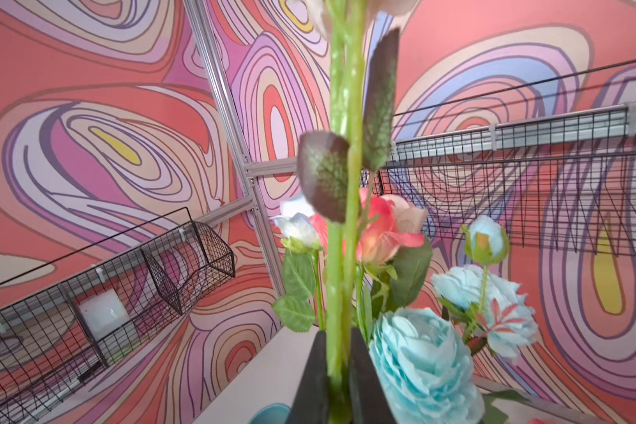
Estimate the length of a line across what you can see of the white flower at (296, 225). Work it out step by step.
True span ≈ 4.7 cm
Endpoints: (287, 200), (306, 248)
Span in pixels = √((306 − 287)² + (248 − 200)²) = 52 px
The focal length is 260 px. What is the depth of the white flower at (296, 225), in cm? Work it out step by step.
Distance = focal length × true span / span in pixels = 260 × 4.7 / 52 = 23.5 cm
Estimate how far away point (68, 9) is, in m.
0.495
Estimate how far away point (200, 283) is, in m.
0.660
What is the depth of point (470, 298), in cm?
19.4
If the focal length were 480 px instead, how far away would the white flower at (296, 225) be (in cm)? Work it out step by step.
Distance = focal length × true span / span in pixels = 480 × 4.7 / 52 = 43.4 cm
